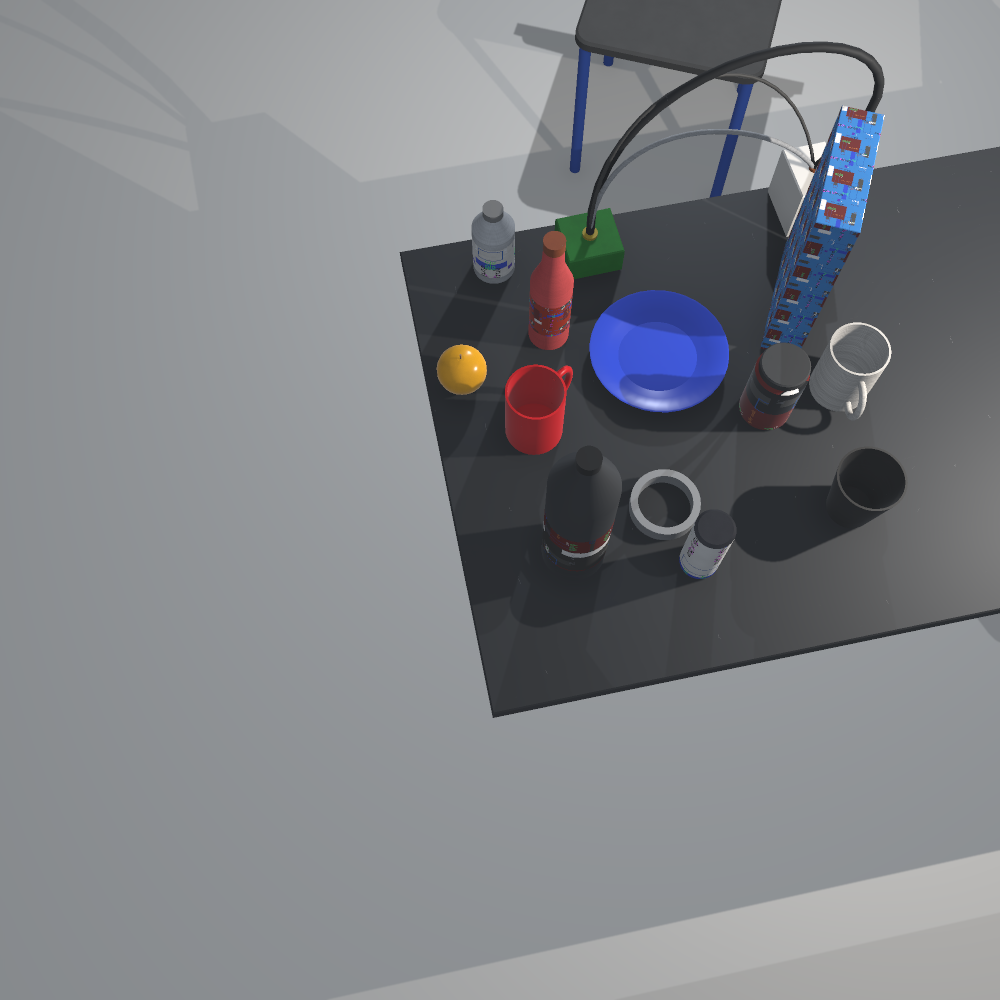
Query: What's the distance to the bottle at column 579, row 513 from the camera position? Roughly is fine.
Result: 4 ft
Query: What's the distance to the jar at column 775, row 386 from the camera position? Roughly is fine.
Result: 5 ft
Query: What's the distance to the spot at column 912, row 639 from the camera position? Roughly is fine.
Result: 8 ft
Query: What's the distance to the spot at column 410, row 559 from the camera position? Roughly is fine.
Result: 8 ft
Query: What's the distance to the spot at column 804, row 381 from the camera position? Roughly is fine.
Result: 5 ft
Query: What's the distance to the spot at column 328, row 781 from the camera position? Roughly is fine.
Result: 7 ft
